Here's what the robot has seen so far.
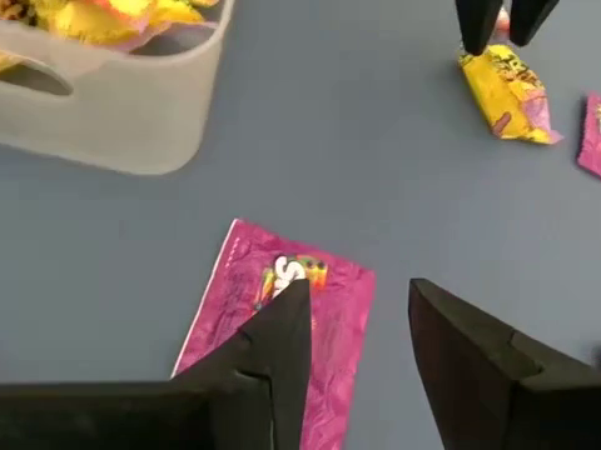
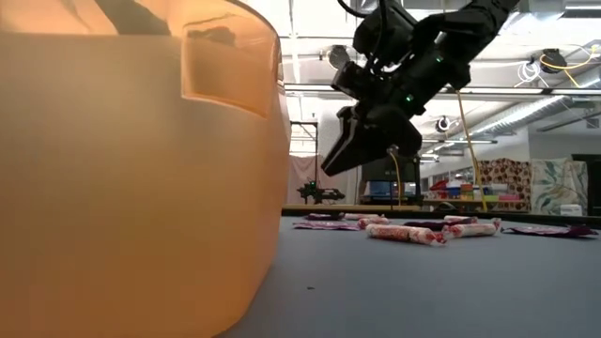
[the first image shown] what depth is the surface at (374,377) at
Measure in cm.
17.5 cm.
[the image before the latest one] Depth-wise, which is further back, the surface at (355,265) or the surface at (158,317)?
The surface at (355,265).
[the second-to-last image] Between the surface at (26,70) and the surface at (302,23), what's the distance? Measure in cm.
14.3 cm.
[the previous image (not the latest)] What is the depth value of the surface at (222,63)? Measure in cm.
21.5 cm.
